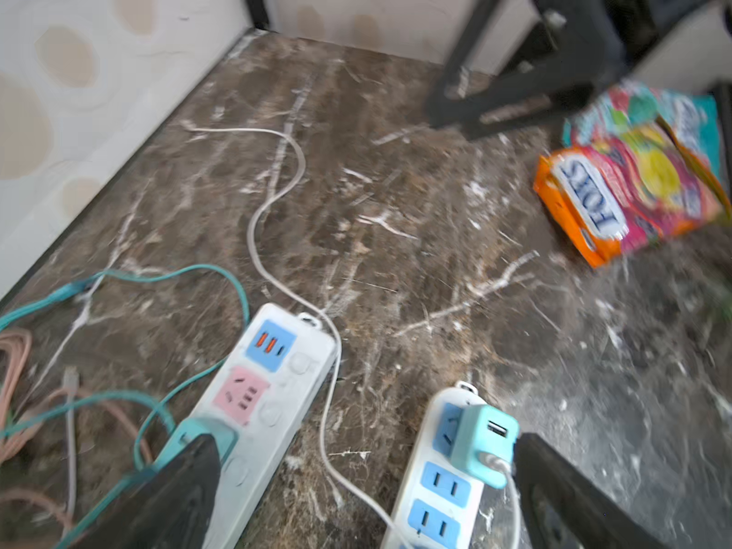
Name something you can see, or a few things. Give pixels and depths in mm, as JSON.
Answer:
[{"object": "teal plug", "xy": [485, 444], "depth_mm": 188}, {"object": "counter", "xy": [454, 238], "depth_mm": 335}]

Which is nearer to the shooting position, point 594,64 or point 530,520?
point 530,520

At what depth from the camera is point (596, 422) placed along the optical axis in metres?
0.255

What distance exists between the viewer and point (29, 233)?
14.63 inches

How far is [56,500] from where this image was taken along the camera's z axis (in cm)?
25.2

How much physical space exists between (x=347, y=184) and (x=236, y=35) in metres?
0.411

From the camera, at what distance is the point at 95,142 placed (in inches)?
16.12

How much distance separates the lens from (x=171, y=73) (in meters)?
0.473

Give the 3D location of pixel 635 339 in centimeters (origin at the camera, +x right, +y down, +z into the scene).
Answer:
(24.7, 5.6, 28.1)

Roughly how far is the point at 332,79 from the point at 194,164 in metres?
0.230

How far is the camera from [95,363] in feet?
0.982

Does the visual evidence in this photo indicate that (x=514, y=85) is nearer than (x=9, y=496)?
Yes

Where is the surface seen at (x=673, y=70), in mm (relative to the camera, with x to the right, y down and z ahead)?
(429, -266, 427)

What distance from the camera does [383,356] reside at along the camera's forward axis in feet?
0.940

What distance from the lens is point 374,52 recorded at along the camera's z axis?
0.484 meters

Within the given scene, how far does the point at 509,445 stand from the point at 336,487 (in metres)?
0.141

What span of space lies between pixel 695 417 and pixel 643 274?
0.123 meters
